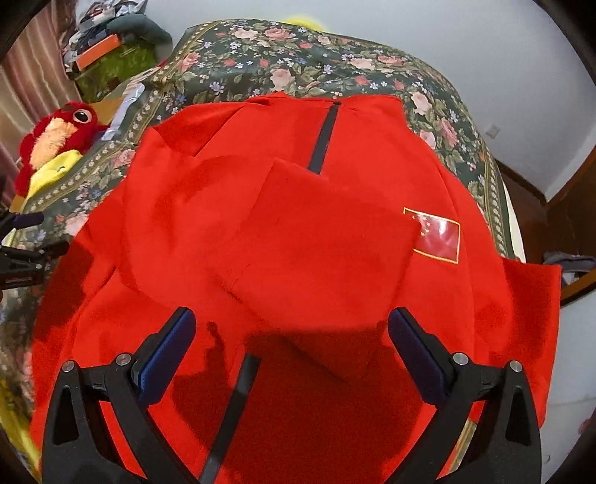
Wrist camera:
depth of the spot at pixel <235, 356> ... 13.9 centimetres
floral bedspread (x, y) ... <306, 63>
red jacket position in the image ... <298, 231>
